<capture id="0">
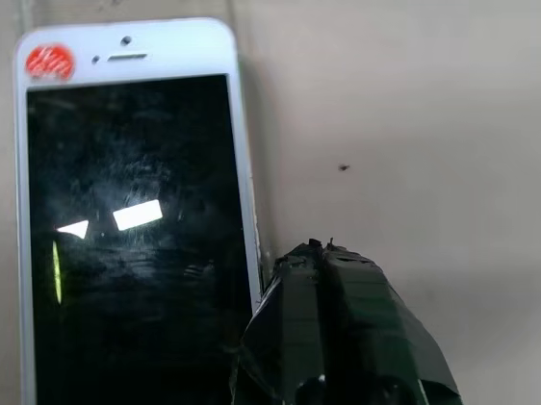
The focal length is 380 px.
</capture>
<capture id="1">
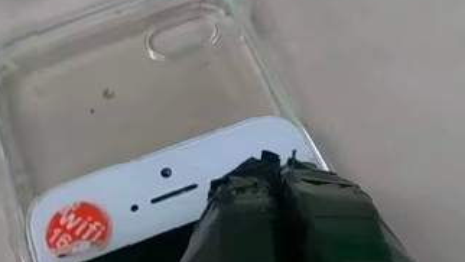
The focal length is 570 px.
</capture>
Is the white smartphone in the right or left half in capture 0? left
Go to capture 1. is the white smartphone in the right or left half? left
